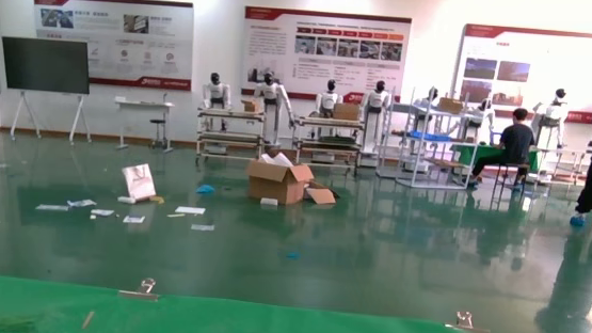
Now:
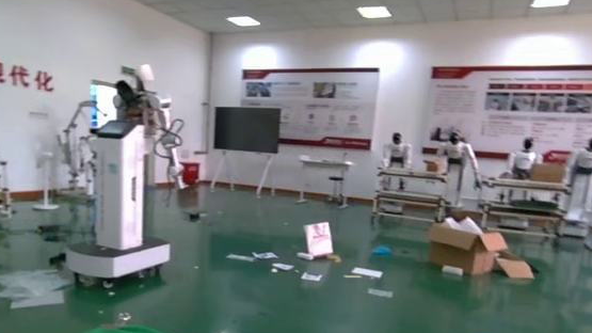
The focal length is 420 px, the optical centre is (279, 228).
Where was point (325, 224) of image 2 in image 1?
[145, 166]
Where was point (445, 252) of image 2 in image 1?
[262, 186]
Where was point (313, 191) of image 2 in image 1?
[134, 135]
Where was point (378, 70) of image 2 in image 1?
[192, 6]
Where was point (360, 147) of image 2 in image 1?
[179, 88]
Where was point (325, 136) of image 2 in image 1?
[142, 75]
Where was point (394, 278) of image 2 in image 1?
[217, 213]
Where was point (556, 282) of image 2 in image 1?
[357, 206]
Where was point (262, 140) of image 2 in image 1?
[70, 79]
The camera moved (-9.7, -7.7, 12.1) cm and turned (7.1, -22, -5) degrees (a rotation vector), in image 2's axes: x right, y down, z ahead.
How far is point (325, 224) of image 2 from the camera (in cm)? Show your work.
In image 1: (145, 166)
Lens distortion: small
Without the rotation = (145, 166) rotated by (-7.1, 22, 5) degrees = (314, 217)
Shift in x = 314 - 325 = -11 px
Pixels from centre = 314 - 279 = 35 px
Depth = (focal length * move right - pixels from centre * move ahead) / shift = (420 * (-9.7) - 35 * 12.1) / (-11) = (-4074 - 423.5) / (-11) = -4497.5 / (-11) = 408.9 cm
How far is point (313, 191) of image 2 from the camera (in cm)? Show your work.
In image 1: (134, 135)
Lens distortion: small
Without the rotation = (134, 135) rotated by (-7.1, 22, 5) degrees = (308, 188)
Shift in x = 308 - 313 = -5 px, too small to triangulate
Estimated depth ~ 757.2 cm
